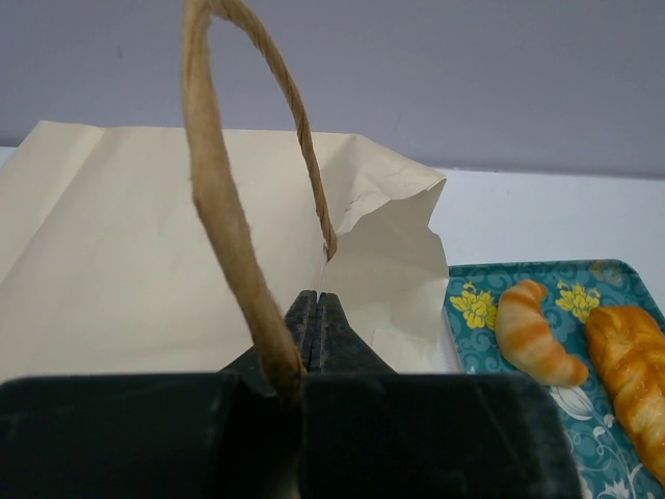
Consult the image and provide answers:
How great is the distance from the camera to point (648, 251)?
21.18 inches

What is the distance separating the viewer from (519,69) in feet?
1.485

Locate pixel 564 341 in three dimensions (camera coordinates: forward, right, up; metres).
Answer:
(0.439, 0.250, -0.094)

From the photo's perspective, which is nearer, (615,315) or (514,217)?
(615,315)

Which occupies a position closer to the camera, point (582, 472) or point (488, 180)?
point (582, 472)

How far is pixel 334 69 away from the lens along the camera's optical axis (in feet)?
1.432

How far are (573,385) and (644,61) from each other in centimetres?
37.2

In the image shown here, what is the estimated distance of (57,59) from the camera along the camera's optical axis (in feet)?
1.327

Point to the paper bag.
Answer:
(157, 239)

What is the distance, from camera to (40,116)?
45.9 cm

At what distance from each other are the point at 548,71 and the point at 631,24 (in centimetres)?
8.2

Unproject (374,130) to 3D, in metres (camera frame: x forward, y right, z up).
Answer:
(0.513, 0.049, 0.158)

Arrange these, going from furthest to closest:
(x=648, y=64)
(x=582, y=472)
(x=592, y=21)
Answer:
(x=648, y=64)
(x=592, y=21)
(x=582, y=472)

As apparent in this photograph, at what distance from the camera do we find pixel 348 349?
92 mm

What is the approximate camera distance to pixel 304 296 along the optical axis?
136mm

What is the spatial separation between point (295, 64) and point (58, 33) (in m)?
0.226

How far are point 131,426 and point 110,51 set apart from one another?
47.6cm

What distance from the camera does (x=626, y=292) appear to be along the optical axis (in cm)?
49.0
